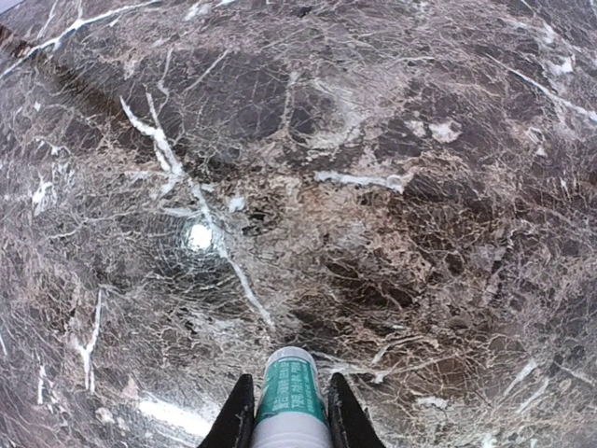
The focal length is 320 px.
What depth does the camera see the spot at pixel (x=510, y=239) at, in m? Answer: 0.128 m
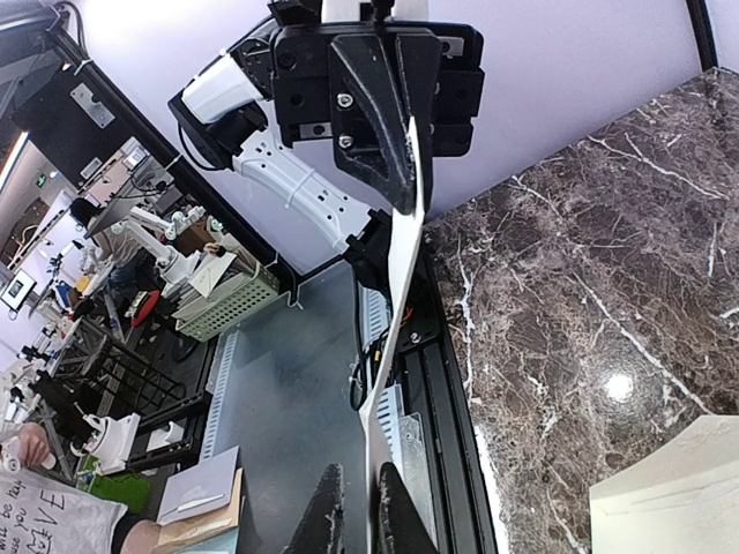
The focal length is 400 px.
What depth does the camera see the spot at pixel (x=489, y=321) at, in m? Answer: 0.482 m
